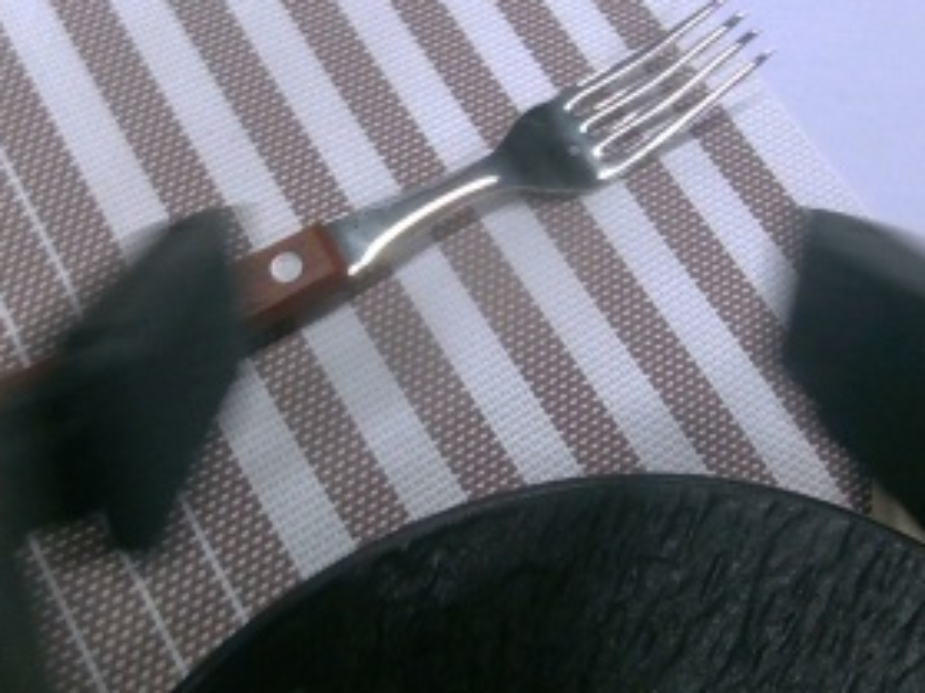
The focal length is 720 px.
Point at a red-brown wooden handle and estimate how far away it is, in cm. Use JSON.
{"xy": [293, 276], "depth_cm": 13.5}
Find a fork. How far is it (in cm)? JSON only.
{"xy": [588, 137], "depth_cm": 16.4}
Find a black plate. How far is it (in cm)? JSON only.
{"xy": [634, 591], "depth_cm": 12.1}
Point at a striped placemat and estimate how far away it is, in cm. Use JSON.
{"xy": [51, 84], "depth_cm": 15.0}
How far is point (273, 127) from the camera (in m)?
0.154
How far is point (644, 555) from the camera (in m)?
0.121
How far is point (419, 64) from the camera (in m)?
0.164
